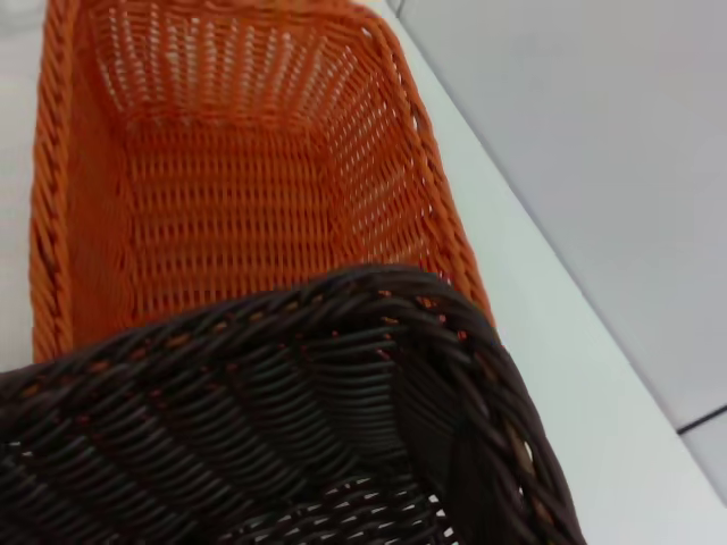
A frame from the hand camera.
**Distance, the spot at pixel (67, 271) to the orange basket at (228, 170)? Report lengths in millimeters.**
174 mm

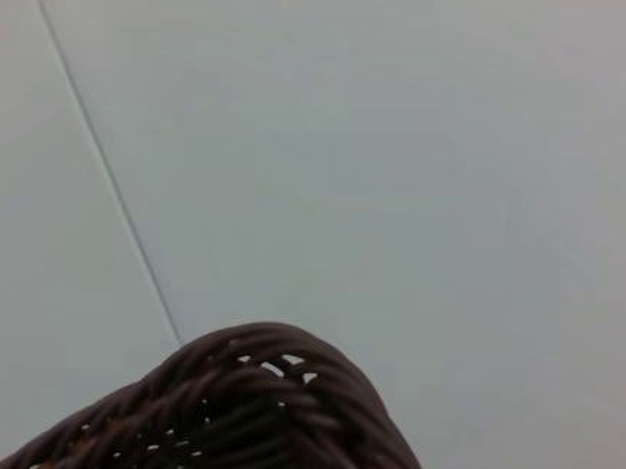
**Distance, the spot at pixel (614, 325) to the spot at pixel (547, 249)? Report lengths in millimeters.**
50 mm

